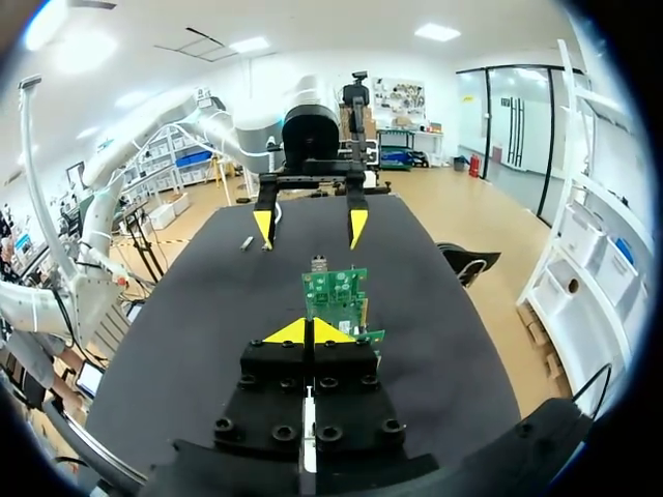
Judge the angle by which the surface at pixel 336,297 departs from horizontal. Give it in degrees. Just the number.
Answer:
89
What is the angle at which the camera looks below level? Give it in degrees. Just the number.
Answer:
35
